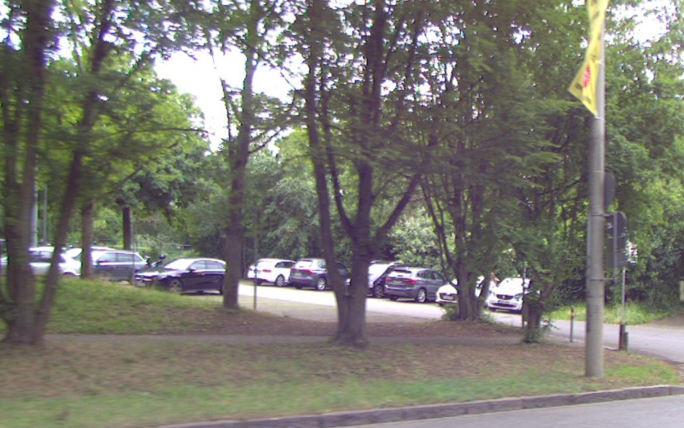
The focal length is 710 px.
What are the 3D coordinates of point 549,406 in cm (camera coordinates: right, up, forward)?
(280, -248, 922)

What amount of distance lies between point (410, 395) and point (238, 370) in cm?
289

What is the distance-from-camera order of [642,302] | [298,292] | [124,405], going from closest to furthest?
[124,405] → [642,302] → [298,292]

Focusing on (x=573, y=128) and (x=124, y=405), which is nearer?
(x=124, y=405)

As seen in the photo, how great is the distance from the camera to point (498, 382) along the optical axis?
10258 mm

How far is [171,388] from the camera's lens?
30.6ft

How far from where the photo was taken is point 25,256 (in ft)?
34.2

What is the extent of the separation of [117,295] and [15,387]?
10.1m

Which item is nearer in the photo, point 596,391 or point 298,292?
point 596,391

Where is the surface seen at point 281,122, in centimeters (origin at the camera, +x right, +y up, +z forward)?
(-81, 117, 977)

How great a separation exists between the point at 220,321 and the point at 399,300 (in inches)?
554

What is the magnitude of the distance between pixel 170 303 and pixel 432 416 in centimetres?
1176

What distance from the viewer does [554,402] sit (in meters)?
9.57

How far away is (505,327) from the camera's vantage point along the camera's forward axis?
68.5 feet

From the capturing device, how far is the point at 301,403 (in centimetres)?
829

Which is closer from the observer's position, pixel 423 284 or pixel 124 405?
pixel 124 405

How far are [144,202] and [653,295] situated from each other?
3729cm

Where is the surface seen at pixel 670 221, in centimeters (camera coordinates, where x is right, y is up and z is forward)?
(1364, -30, 2891)

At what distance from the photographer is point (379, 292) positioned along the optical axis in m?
34.9

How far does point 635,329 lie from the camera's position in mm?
22324

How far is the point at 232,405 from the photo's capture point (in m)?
8.10

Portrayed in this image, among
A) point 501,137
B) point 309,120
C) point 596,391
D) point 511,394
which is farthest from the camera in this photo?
point 501,137

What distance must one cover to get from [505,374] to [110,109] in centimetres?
731
